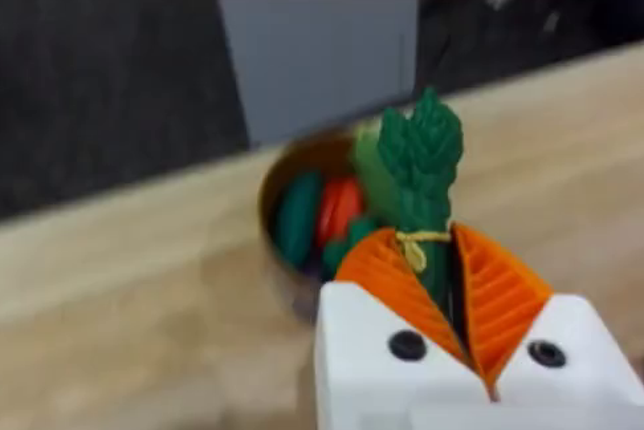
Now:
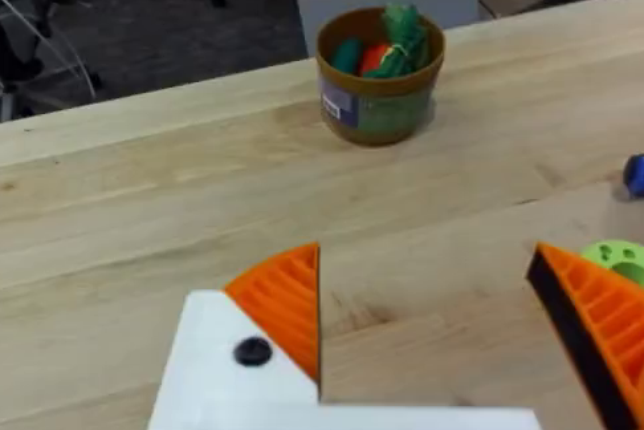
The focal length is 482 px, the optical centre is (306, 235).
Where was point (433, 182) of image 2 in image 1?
out of view
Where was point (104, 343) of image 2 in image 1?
out of view
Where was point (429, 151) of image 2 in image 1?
out of view
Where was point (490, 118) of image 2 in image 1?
out of view
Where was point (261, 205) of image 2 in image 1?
out of view
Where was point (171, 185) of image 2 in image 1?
out of view
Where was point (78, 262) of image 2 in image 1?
out of view
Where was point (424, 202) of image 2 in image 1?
out of view
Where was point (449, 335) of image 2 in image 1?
out of view
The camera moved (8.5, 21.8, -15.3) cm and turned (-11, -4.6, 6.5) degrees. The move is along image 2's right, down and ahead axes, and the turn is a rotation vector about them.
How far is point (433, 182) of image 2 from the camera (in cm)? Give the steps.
In image 1: out of view, so can't triangulate
Depth ~ 50.9 cm
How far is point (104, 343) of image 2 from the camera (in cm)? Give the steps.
In image 1: out of view, so can't triangulate
Depth ~ 48.6 cm
